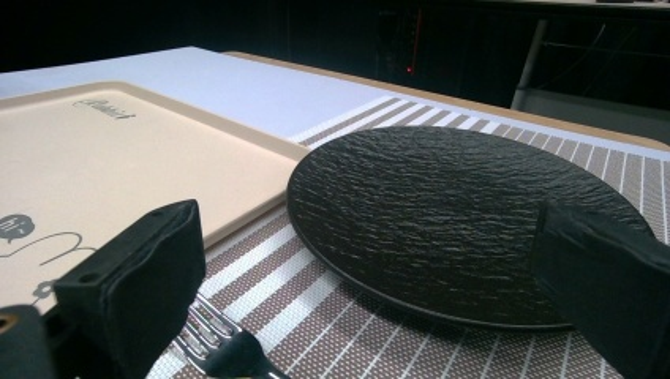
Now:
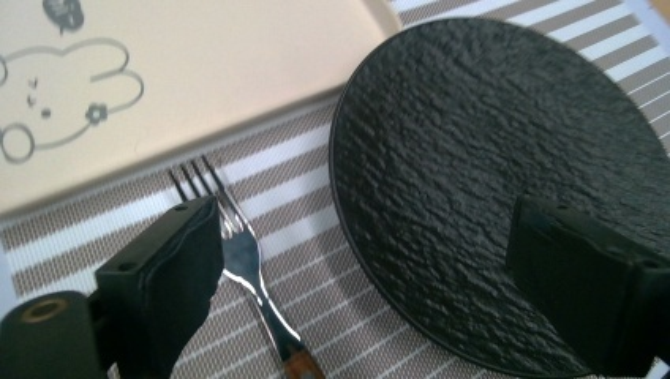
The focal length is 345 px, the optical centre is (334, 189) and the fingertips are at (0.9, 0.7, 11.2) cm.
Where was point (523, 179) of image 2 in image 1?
[465, 202]
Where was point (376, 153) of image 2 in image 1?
[336, 221]
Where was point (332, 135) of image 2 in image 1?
[291, 214]
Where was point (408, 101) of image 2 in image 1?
[343, 186]
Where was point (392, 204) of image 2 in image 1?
[371, 249]
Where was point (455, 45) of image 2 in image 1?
[358, 147]
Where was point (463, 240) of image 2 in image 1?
[451, 254]
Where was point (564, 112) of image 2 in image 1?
[461, 158]
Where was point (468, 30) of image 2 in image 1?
[361, 138]
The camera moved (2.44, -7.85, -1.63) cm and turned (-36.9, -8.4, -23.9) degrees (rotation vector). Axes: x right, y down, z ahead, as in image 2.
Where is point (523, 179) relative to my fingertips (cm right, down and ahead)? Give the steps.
Same point in image 1: (465, 202)
Lens distortion: small
Without the rotation = (465, 202) rotated by (36.9, 8.4, 23.9) degrees = (585, 35)
Parallax in y = 35 − 179 = -144 px
Pixels from centre = 35 − 189 = -154 px
Depth = (focal length × move down − pixels from centre × move ahead) ÷ parallax = (345 × (-7.85) − (-154) × (-1.63)) ÷ (-144) = (-2708.25 − 251.02) ÷ (-144) = -2959.27 ÷ (-144) = 20.6 cm
Right of the camera = (x − centre x) × depth ÷ focal length = (523 − 334) × 20.6 ÷ 345 = 11.3 cm
Down from the camera = (y − centre y) × depth ÷ focal length = (179 − 189) × 20.6 ÷ 345 = -0.6 cm
Offset = (right, down, depth) − fingertips = (11.3, -0.6, 20.6) − (0.9, 0.7, 11.2) = (10.4, -1.3, 9.4) cm
If I closed now, would that point be between the fingertips? no
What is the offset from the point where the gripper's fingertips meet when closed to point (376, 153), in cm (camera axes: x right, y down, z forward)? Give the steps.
Same point in image 1: (336, 221)
Lens distortion: small
Without the rotation = (336, 221) rotated by (36.9, 8.4, 23.9) degrees = (429, -7)
Parallax in y = -7 − 153 = -160 px
Pixels from centre = -7 − 189 = -196 px
Depth = (focal length × move down − pixels from centre × move ahead) ÷ parallax = (345 × (-7.85) − (-196) × (-1.63)) ÷ (-160) = (-2708.25 − 319.48) ÷ (-160) = -3027.73 ÷ (-160) = 18.9 cm
Right of the camera = (x − centre x) × depth ÷ focal length = (376 − 334) × 18.9 ÷ 345 = 2.3 cm
Down from the camera = (y − centre y) × depth ÷ focal length = (153 − 189) × 18.9 ÷ 345 = -2.0 cm
Offset = (right, down, depth) − fingertips = (2.3, -2.0, 18.9) − (0.9, 0.7, 11.2) = (1.4, -2.7, 7.7) cm
If I closed now, would that point be between the fingertips? no
